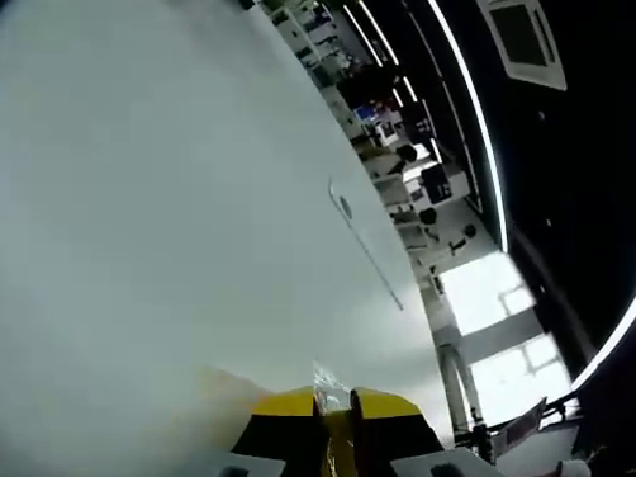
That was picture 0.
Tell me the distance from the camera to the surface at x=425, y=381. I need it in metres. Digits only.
0.45
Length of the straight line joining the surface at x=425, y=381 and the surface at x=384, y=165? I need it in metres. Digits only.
2.40
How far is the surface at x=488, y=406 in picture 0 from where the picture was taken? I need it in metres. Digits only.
3.20
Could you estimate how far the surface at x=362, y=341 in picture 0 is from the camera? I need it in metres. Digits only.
0.25
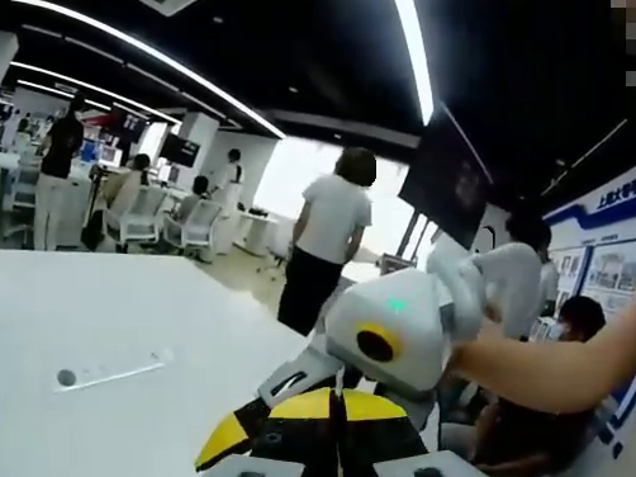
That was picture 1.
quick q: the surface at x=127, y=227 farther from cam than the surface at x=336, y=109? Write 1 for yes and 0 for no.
0
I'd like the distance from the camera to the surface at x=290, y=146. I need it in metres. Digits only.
5.67
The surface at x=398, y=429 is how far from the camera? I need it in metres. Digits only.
0.06
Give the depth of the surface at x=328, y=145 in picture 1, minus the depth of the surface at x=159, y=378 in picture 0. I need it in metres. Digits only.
5.34
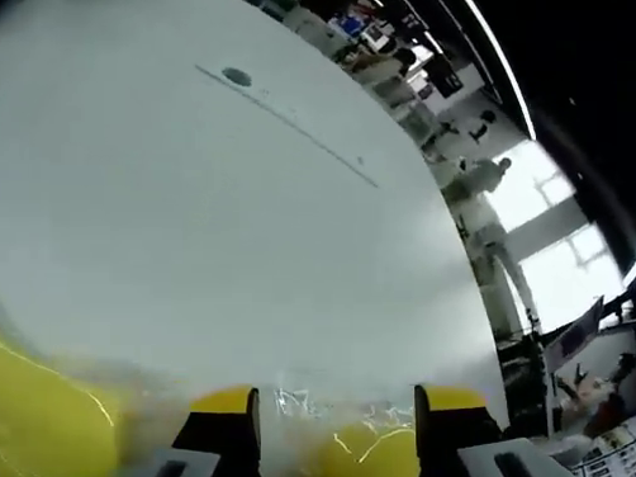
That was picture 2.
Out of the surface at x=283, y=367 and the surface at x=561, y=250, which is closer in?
surface at x=283, y=367
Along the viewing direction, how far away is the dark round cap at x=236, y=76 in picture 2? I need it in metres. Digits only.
0.27
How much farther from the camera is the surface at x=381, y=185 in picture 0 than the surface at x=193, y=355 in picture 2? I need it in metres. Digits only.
2.51
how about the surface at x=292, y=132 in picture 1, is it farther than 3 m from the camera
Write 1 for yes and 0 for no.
1
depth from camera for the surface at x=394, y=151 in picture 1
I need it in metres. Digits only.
4.60
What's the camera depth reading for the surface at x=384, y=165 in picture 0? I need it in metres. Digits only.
2.58
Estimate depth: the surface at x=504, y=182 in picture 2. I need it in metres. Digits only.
4.19
